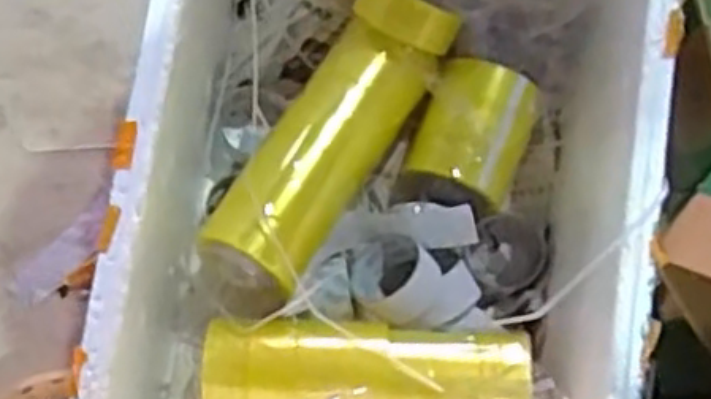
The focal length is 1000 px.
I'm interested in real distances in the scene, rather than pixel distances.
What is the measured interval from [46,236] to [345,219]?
13.73 inches

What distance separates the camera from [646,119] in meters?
0.868

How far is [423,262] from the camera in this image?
1.006 metres

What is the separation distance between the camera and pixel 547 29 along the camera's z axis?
1.067m

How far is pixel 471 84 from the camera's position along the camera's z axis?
1.053 meters

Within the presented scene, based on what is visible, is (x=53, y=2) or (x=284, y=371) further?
(x=53, y=2)

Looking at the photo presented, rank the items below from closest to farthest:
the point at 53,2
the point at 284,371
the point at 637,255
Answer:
the point at 637,255 → the point at 284,371 → the point at 53,2

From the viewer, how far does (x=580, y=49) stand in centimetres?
107.5

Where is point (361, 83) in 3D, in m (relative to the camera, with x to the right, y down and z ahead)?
(0.006, -0.120, 1.040)

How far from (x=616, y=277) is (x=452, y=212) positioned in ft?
0.747

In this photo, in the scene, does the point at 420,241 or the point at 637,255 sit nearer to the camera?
the point at 637,255

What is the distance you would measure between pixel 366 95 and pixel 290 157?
0.105 meters

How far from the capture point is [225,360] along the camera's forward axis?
37.16 inches

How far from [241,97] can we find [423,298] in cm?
30.5

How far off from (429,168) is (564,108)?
0.551 ft

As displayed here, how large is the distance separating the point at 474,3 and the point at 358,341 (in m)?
0.390

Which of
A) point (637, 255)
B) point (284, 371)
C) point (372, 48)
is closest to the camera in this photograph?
point (637, 255)

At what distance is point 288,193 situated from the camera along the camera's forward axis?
0.981 metres

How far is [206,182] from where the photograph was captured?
108.1 centimetres

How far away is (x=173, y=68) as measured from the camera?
2.822 feet

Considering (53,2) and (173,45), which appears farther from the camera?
(53,2)

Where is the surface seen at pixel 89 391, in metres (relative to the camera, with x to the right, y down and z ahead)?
(-0.213, 0.155, 0.783)

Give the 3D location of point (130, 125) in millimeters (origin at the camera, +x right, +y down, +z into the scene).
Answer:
(-192, -63, 842)
